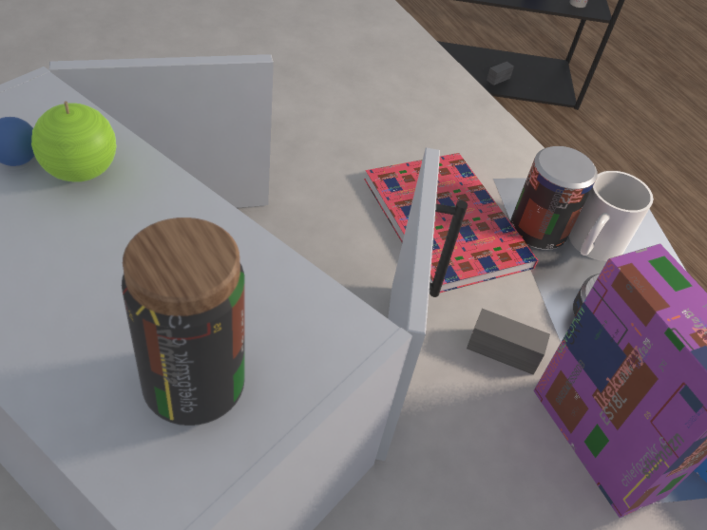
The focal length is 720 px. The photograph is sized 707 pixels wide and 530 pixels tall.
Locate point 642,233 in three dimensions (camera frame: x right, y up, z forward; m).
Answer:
(0.376, 0.041, 0.938)

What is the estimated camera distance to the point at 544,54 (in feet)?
8.347

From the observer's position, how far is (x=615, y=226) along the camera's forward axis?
2.793 feet

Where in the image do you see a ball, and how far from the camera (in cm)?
[9,141], 56.6 cm

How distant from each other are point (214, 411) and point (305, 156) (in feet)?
1.868

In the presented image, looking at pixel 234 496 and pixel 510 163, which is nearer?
pixel 234 496

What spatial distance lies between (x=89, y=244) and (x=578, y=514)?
1.622 ft

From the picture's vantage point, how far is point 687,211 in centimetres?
206.2

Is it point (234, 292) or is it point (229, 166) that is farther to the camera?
point (229, 166)

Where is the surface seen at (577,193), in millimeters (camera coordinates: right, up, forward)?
(255, 82, 822)

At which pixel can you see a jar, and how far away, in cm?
[186, 318], 37.4 cm

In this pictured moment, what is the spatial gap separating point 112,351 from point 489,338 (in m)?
0.409

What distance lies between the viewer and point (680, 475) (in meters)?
0.639

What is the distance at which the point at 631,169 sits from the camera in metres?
2.162

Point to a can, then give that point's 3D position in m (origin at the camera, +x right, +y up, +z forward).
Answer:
(553, 197), at (0.230, 0.078, 0.830)

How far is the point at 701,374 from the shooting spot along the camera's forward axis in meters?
0.536

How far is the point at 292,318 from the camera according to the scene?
20.57 inches

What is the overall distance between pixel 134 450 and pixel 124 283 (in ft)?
0.389

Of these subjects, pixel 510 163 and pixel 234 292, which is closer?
pixel 234 292

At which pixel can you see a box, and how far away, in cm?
(640,379), 59.8 cm

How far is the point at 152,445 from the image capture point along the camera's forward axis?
445 mm
